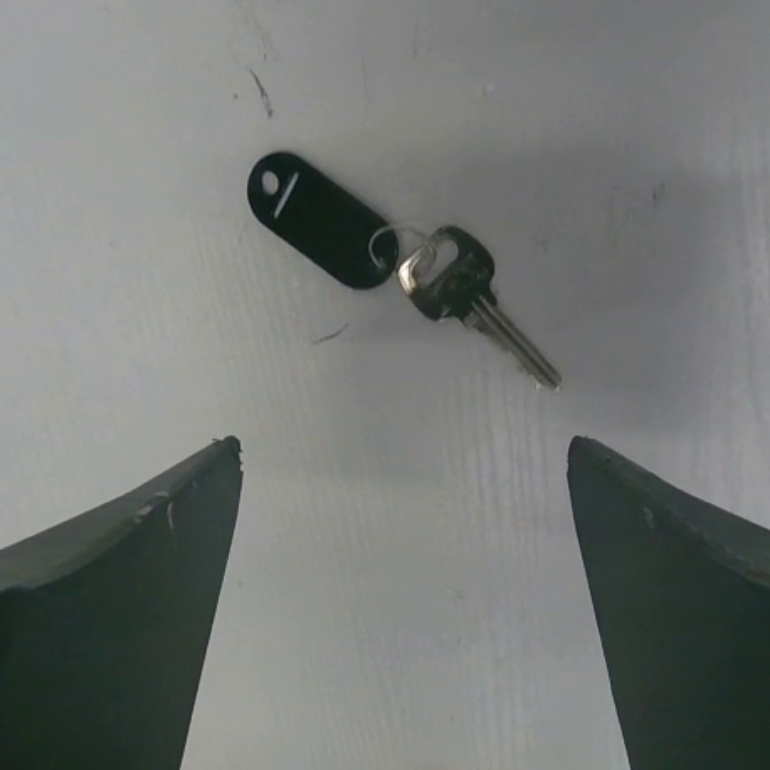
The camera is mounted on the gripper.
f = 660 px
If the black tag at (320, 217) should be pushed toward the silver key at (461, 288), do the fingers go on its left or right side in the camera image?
left

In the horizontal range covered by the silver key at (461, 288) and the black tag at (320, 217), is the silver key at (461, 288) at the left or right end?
right

